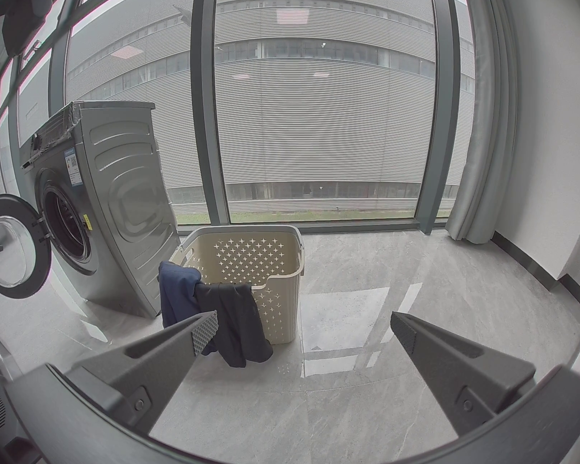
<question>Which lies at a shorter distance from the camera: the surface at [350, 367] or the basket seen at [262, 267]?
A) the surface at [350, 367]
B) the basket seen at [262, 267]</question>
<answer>A</answer>
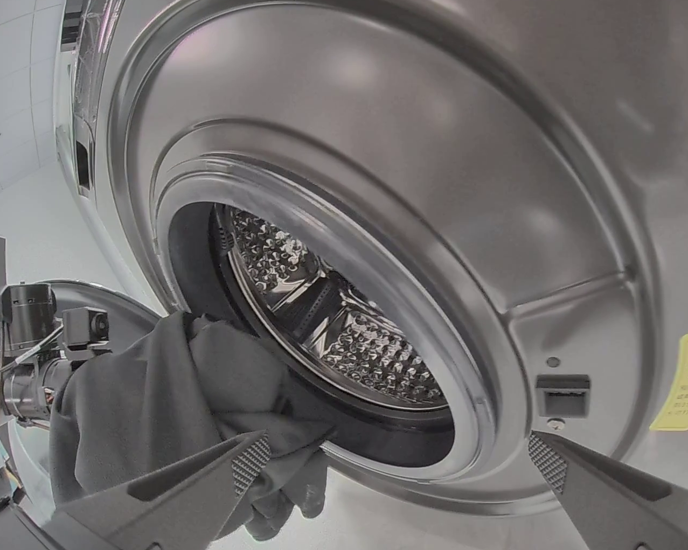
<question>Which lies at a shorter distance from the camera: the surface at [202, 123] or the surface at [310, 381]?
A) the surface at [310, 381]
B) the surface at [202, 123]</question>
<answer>B</answer>
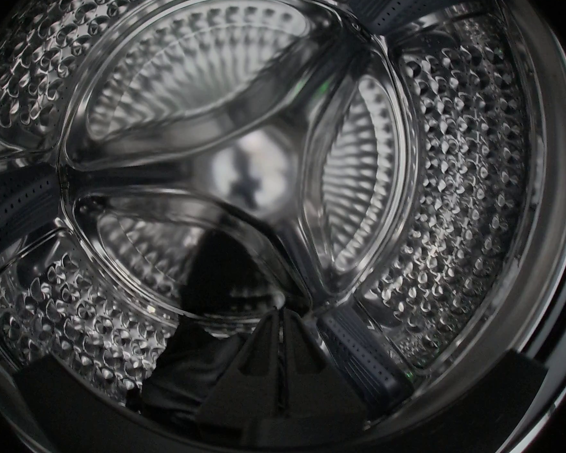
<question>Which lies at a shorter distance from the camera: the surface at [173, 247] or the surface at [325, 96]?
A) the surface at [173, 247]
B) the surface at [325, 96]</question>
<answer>B</answer>
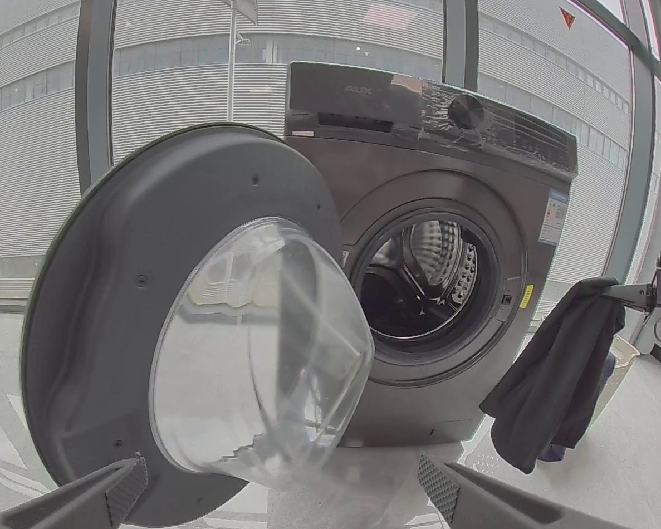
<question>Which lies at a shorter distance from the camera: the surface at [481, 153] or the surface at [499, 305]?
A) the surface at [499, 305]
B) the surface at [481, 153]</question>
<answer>B</answer>
